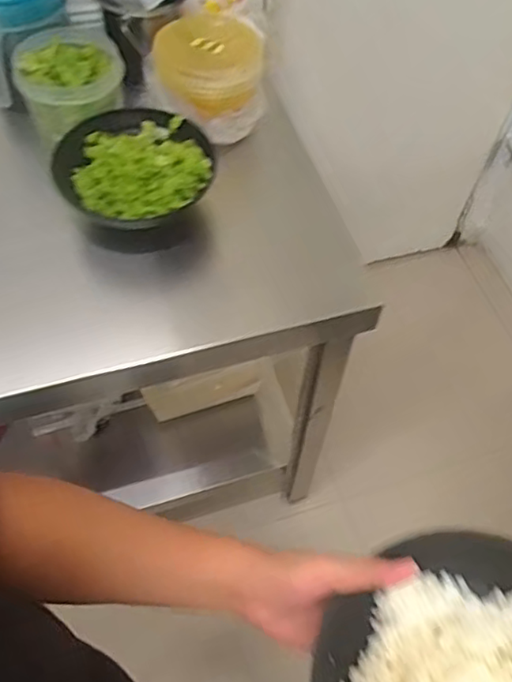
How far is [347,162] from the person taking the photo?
1.42 meters

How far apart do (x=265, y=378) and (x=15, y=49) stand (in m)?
0.67

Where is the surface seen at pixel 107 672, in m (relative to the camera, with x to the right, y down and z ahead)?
(-0.118, 0.265, 0.495)

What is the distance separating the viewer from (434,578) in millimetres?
410

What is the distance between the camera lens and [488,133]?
1.44 m

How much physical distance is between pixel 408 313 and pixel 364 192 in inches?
16.29

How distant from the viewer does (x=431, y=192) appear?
5.053 feet

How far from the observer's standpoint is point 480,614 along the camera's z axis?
1.301 ft

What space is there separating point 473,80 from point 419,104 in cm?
14.3

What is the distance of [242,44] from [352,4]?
470 millimetres

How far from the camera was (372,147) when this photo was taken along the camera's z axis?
4.602 feet

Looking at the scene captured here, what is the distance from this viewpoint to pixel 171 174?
0.73 m

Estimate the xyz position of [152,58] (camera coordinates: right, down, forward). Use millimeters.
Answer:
(-126, -345, 763)

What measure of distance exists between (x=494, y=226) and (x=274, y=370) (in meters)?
0.85

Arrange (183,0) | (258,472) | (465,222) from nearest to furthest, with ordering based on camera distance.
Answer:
1. (183,0)
2. (258,472)
3. (465,222)

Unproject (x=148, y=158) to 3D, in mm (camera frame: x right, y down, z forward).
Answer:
(-125, -215, 735)

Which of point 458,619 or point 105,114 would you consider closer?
point 458,619

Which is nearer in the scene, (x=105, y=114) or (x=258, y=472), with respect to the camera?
(x=105, y=114)

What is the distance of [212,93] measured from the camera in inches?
30.36

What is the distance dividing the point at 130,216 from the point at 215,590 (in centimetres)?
45.2

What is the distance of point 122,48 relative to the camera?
81.7 cm

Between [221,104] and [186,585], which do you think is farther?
[221,104]

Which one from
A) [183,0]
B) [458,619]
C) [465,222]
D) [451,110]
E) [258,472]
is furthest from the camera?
[465,222]
